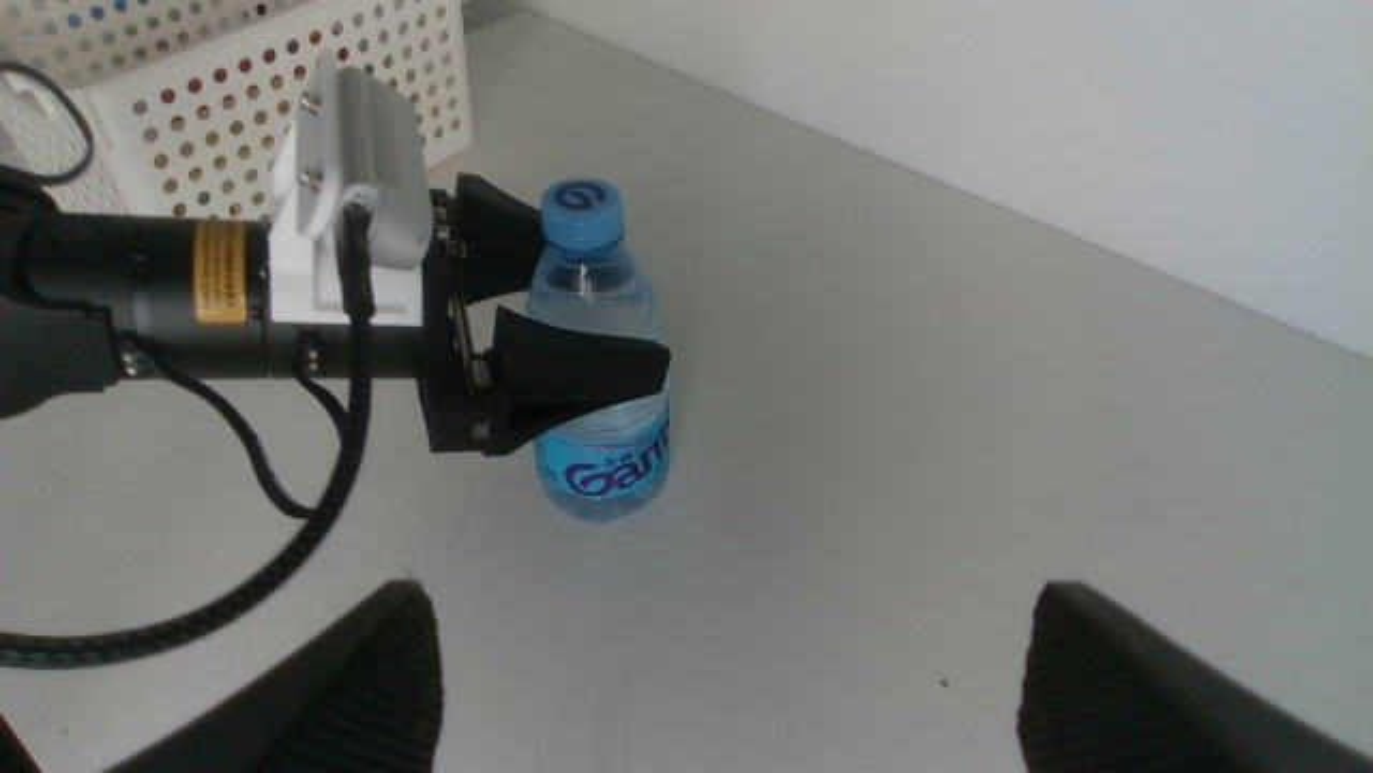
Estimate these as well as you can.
Measure the width of the blue cap at <584, 207> from the image.
~3.0 centimeters
From the camera's point of view, is the blue cap at <584, 207> or the bottle at <603, 458> farther away?
the bottle
